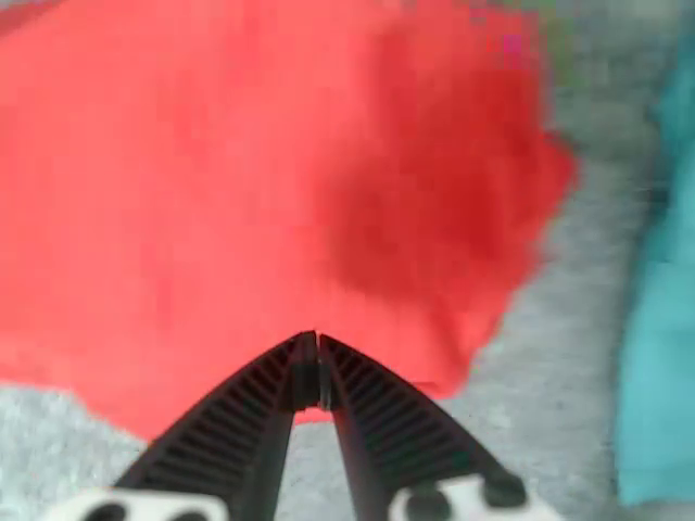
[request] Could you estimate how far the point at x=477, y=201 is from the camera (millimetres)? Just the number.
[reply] 145
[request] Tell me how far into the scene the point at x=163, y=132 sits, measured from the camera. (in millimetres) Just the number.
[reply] 132
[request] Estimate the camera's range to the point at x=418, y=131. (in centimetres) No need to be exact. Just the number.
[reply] 14
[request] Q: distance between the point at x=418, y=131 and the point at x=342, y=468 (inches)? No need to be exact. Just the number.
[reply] 7
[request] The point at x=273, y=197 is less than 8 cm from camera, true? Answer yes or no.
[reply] no
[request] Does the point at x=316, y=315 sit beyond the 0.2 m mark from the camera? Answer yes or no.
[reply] no
